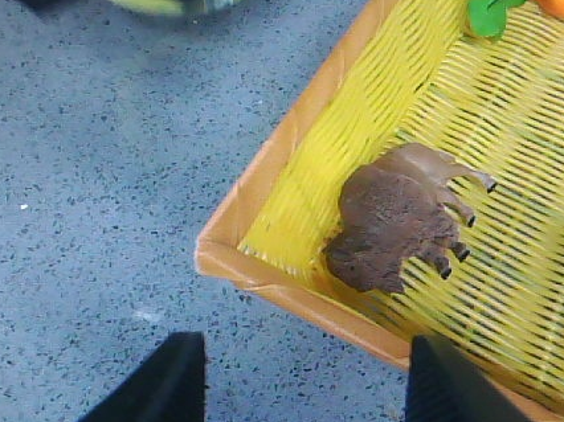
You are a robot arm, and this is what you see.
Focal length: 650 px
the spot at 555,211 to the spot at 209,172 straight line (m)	0.176
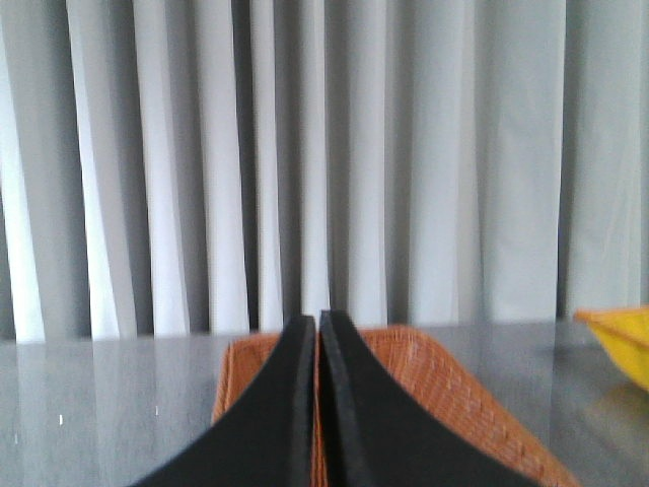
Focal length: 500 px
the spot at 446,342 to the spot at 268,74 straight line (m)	0.474
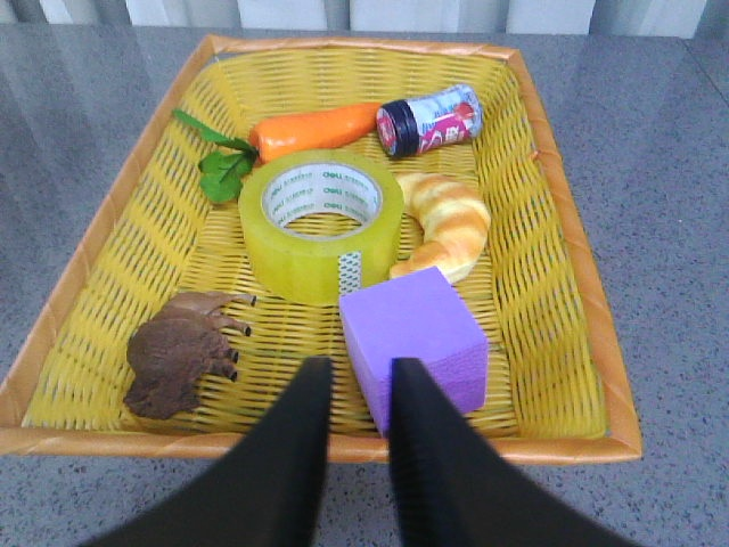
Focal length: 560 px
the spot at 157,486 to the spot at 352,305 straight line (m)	0.139
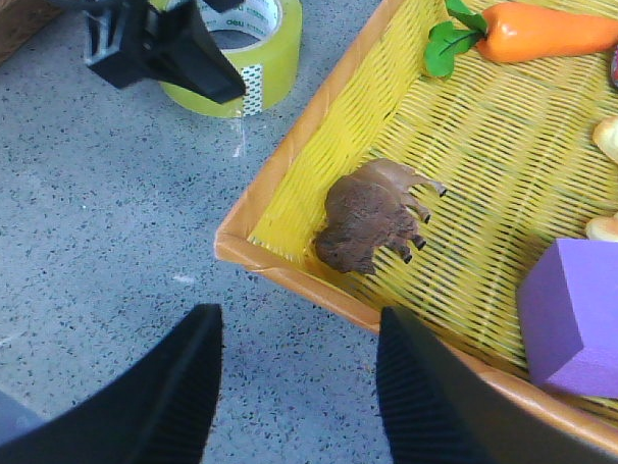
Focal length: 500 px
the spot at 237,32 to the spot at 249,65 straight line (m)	0.101
